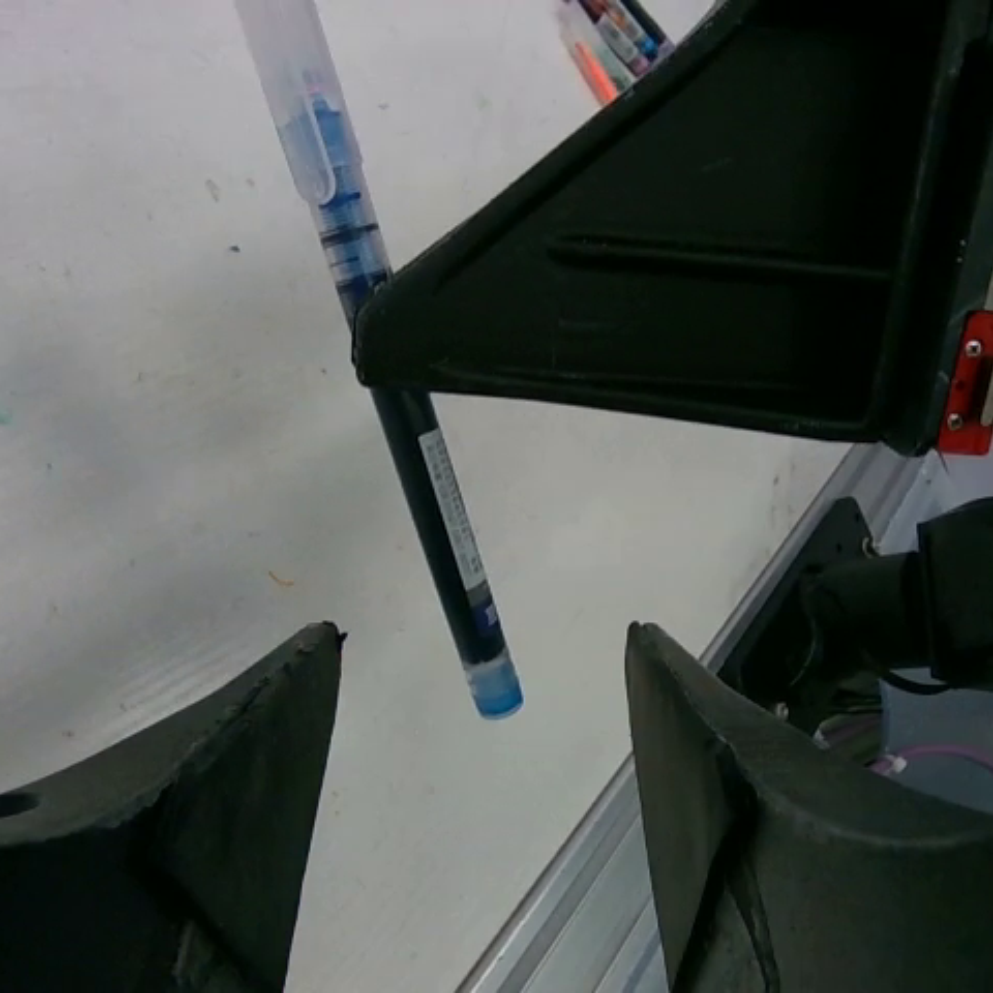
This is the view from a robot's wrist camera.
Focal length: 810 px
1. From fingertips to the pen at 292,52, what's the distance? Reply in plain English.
From the end effector fingertips to the pen at 292,52 it is 10.1cm.
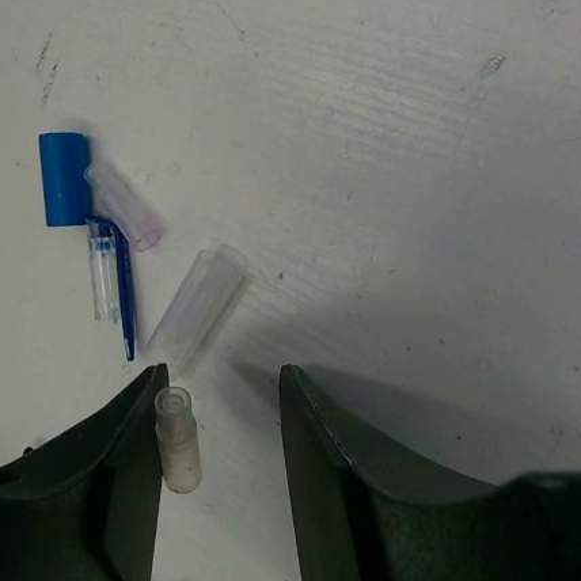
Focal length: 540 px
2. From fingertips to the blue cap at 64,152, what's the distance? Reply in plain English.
From the end effector fingertips to the blue cap at 64,152 it is 8.4cm.
